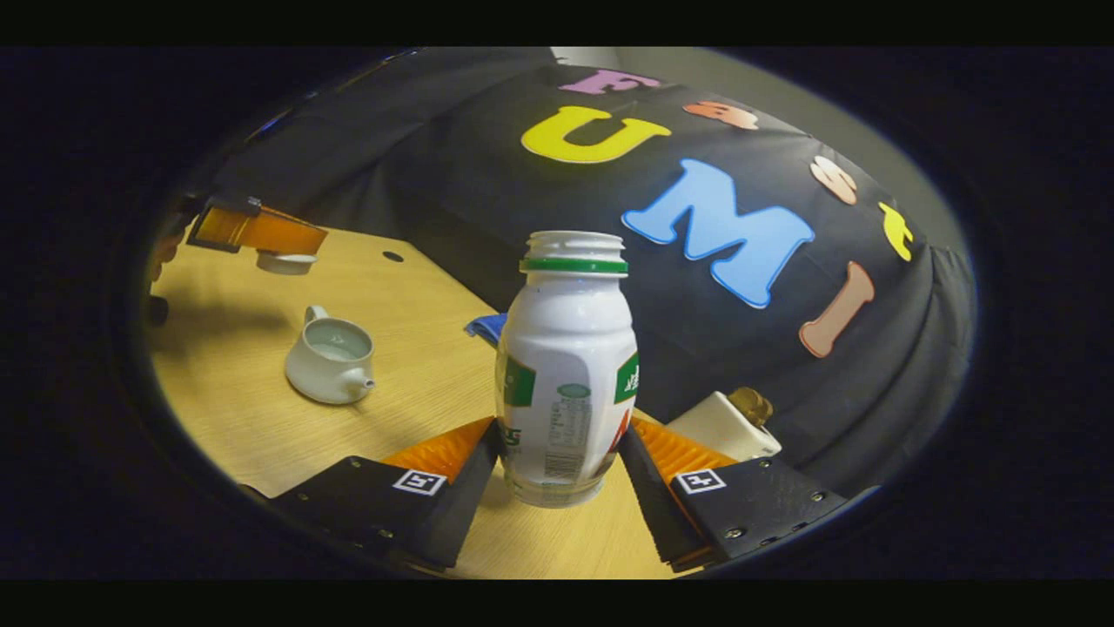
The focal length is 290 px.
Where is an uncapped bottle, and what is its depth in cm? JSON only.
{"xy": [566, 374], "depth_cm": 9.8}
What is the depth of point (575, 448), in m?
0.109
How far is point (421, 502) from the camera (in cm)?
6.2
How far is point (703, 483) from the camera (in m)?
0.071
